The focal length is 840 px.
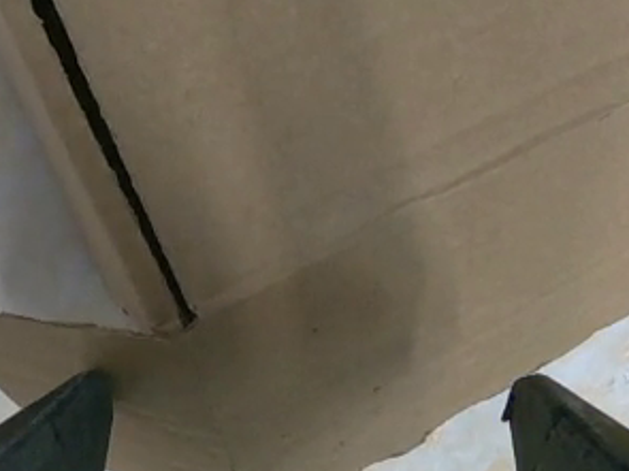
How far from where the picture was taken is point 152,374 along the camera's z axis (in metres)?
0.15

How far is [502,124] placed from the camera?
0.15m

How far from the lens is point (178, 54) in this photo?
5.11 inches

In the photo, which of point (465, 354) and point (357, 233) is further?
point (465, 354)

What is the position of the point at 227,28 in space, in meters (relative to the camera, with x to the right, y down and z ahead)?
(-0.014, -0.032, 0.132)

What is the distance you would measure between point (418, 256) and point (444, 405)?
3.9 centimetres

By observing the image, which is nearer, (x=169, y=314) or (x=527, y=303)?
(x=169, y=314)

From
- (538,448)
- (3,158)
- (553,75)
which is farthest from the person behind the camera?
(3,158)

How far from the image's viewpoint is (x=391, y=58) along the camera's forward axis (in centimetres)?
14.4

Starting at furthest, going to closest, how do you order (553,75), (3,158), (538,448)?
(3,158) > (553,75) > (538,448)

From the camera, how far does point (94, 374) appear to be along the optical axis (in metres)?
0.15

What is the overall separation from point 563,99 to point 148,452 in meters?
0.11

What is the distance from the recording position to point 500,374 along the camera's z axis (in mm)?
179

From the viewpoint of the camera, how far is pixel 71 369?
0.522 ft

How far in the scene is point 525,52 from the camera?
0.15 metres

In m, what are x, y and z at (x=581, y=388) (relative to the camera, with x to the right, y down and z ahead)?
(0.082, 0.047, 0.252)

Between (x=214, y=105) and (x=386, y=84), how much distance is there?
0.03 meters

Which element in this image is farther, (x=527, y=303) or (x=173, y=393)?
(x=527, y=303)

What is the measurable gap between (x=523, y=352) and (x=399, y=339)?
3.6 centimetres

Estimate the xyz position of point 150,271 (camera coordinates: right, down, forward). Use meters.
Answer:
(-0.027, 0.006, 0.135)

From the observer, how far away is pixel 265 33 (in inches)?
5.30
